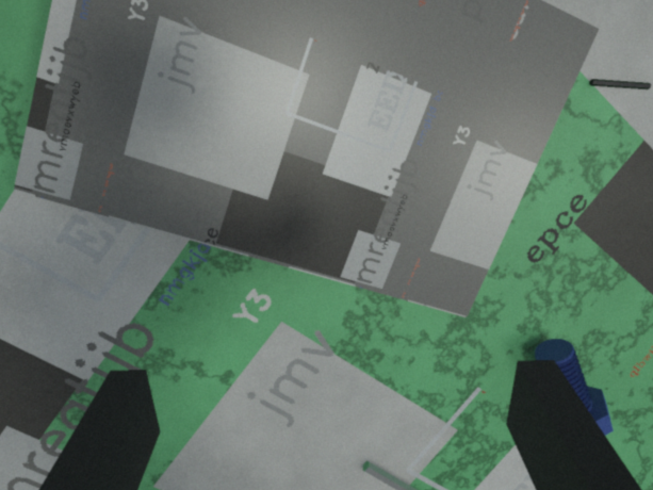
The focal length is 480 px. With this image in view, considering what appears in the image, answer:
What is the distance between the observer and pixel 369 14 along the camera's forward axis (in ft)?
0.639

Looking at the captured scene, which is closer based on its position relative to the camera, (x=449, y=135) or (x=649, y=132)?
(x=449, y=135)

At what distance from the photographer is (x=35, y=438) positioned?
0.233m

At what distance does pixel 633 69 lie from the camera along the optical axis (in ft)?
0.761

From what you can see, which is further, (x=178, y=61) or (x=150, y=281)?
(x=150, y=281)

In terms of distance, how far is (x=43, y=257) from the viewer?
20.9cm

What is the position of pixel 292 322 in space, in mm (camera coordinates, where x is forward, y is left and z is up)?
(239, 17, -38)

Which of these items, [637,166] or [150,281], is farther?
[637,166]

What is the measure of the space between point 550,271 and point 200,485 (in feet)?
0.716

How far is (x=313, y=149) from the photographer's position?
0.207m

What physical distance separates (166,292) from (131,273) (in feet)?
0.058

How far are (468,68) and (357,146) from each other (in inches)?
2.28

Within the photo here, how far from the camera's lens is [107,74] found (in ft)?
0.604

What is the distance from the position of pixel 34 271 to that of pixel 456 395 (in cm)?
22.1

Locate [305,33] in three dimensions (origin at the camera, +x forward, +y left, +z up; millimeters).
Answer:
(193, 9, 84)

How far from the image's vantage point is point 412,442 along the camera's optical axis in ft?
0.904

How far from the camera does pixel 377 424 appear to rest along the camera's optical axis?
26.7cm
